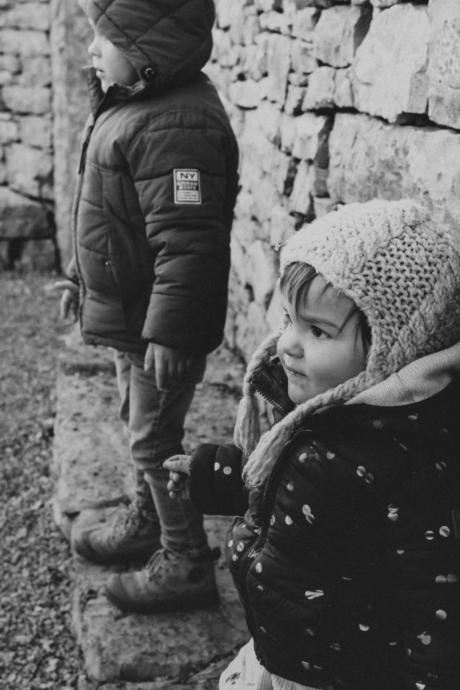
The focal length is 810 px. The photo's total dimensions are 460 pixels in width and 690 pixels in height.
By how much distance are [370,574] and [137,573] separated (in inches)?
45.7

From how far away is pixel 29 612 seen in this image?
2537 mm

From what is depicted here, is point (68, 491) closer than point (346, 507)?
No

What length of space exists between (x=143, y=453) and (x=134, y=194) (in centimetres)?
72

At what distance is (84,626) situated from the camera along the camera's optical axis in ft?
7.45

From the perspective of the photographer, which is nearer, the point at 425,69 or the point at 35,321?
the point at 425,69

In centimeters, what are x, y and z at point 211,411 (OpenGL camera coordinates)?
(-8, -29, -355)

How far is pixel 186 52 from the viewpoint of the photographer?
2100 mm

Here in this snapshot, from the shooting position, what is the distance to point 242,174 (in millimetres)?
3893

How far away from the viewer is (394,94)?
198cm

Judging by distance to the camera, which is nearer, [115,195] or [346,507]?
[346,507]

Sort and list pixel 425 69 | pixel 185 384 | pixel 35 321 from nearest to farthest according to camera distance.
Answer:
pixel 425 69, pixel 185 384, pixel 35 321

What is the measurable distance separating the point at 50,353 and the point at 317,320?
3.75m

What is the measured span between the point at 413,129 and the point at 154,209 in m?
0.66

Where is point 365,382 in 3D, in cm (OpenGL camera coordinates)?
(22, -6, -130)

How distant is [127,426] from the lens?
261cm

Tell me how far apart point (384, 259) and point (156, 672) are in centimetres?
136

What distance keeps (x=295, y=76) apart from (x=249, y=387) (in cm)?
167

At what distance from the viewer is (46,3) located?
6.05 metres

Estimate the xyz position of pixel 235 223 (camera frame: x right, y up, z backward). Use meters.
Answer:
(0.03, 0.62, -4.14)

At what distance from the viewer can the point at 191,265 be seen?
201 cm

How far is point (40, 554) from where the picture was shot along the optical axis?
2854mm

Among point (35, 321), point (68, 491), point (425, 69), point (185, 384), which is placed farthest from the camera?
point (35, 321)
